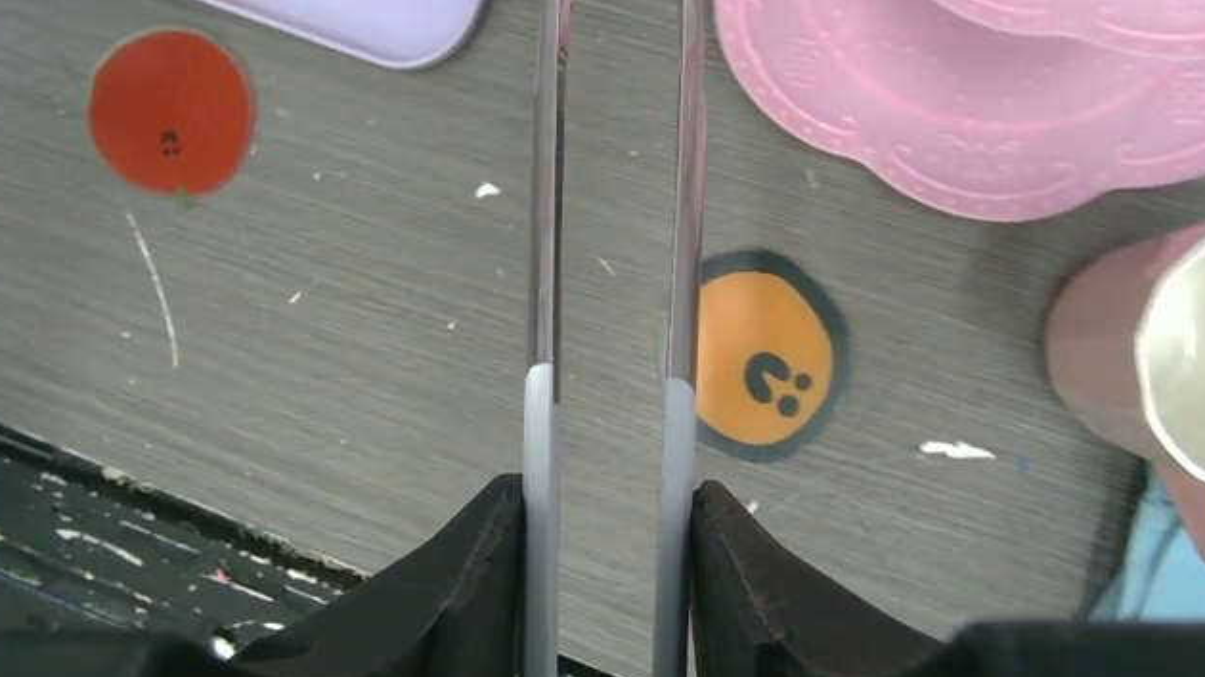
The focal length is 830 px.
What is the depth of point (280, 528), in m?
0.403
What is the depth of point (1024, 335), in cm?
34.2
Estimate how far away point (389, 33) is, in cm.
37.1
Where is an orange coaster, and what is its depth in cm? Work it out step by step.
Pixel: (173, 98)
Opposite edges: (171, 31), (171, 194)
Size in pixels = 194 - 31 = 163 px
Real size ~ 7.6 cm
Depth = focal length * real size / size in pixels = 830 * 7.6 / 163 = 38.7 cm
